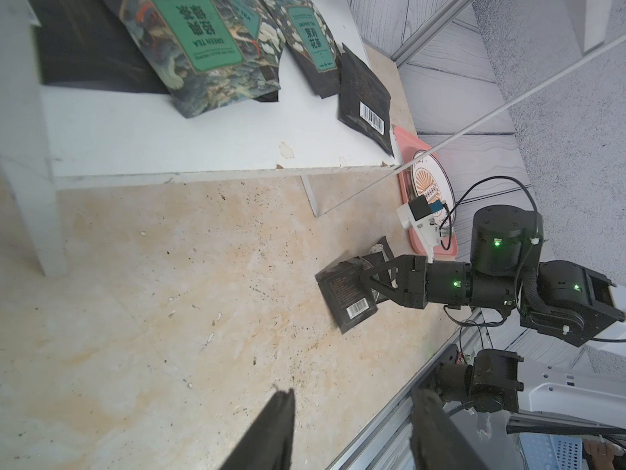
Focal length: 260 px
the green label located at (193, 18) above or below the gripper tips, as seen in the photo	above
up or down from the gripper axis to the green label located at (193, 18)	up
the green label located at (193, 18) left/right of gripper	left
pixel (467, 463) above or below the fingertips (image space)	below
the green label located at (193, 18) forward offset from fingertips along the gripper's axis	120 millimetres
